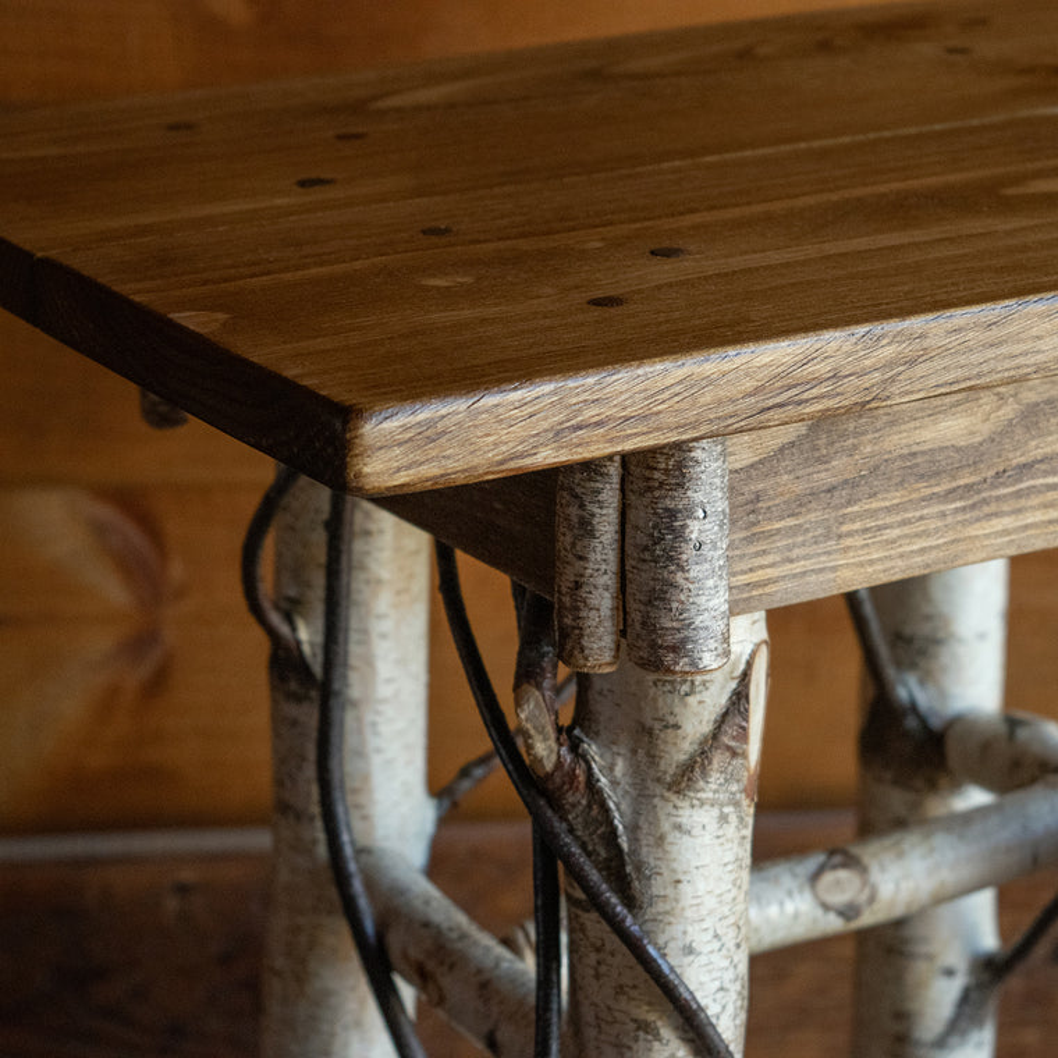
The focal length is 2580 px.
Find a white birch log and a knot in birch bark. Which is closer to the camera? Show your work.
White birch log: pixel (916, 791), depth ≈ 146.6 cm
Knot in birch bark: pixel (844, 884), depth ≈ 129.0 cm
Compare the depths: 129.0 < 146.6
Closer: knot in birch bark
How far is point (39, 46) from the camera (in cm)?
172.6
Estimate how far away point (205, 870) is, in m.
1.898
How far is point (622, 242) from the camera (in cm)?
99.5
